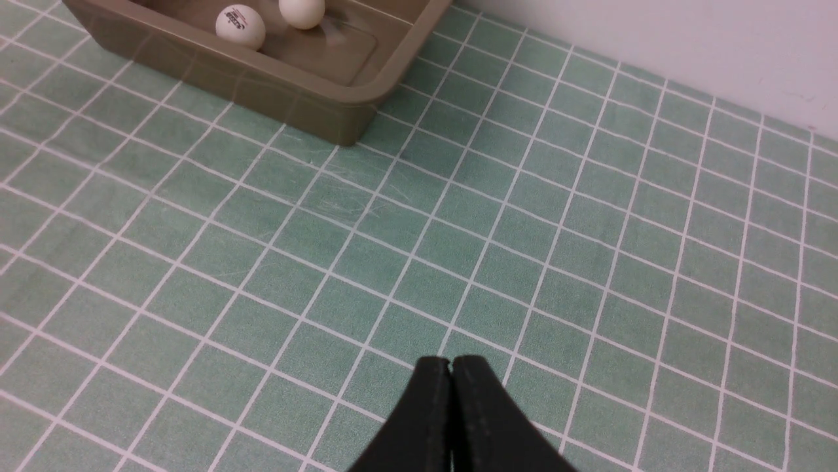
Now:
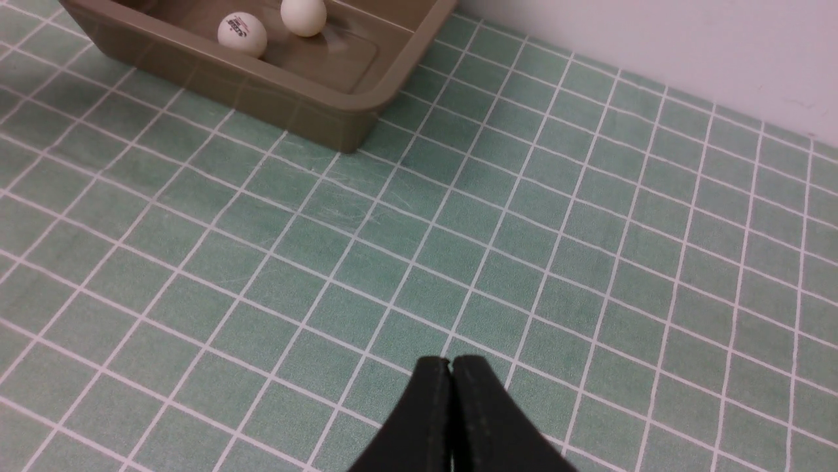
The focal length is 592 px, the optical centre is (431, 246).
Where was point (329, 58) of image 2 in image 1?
[328, 50]
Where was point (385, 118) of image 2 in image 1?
[384, 111]
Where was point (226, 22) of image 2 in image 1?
[224, 14]
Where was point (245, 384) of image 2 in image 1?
[245, 377]
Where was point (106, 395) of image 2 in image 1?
[105, 388]
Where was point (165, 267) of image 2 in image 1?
[163, 260]
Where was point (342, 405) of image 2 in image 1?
[341, 398]
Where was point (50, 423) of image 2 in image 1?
[49, 416]
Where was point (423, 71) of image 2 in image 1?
[422, 63]
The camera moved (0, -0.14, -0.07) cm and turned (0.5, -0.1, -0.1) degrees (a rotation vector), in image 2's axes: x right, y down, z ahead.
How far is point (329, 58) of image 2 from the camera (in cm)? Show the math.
Match in image 1: (328, 50)
Lens distortion: small
Without the rotation = (328, 50) rotated by (-0.5, 0.1, 0.1) degrees = (330, 56)
Disparity in y = 56 - 58 = -2 px, too small to triangulate
Depth ≈ 54.0 cm
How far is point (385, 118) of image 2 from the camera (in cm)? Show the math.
Match in image 1: (384, 111)
Lens distortion: small
Without the rotation = (384, 111) rotated by (-0.5, 0.1, 0.1) degrees = (385, 116)
Disparity in y = 116 - 118 = -2 px, too small to triangulate
Depth ≈ 51.4 cm
